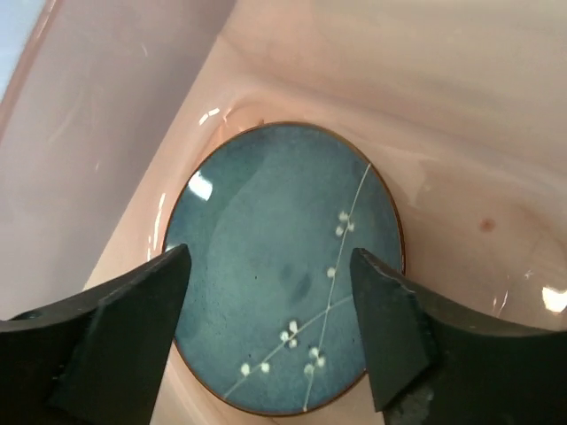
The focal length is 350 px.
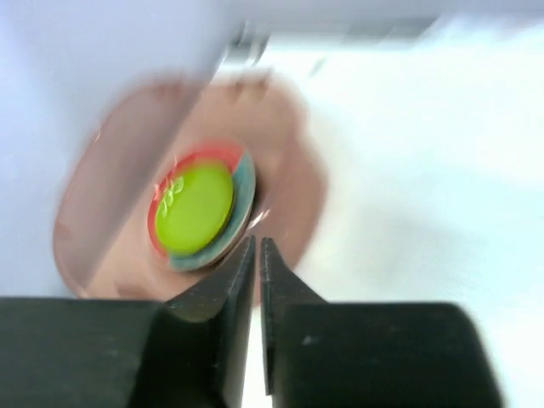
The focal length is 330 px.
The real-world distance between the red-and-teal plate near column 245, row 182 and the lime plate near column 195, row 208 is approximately 3.4in.
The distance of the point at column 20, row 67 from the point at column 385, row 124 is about 22.0in.
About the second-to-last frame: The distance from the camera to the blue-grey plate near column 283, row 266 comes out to 9.2in.
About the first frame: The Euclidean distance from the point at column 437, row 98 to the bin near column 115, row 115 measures 11.6in.
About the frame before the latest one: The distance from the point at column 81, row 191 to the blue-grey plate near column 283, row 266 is 9.8in.
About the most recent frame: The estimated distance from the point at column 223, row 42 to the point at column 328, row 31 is 10.7in.
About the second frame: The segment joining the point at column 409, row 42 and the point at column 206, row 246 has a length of 17.1in.
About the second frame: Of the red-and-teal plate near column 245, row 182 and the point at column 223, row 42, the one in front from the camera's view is the red-and-teal plate near column 245, row 182.
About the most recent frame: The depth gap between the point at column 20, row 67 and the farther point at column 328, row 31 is 3.6in.
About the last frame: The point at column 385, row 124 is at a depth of 18.4in.
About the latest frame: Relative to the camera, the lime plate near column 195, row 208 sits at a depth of 19.8in.
